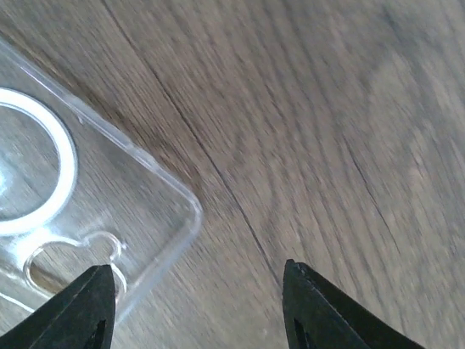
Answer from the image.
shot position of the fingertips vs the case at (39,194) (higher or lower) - lower
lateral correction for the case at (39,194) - left
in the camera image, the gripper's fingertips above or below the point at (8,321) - above
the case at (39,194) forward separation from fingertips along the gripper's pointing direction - 0.041 m
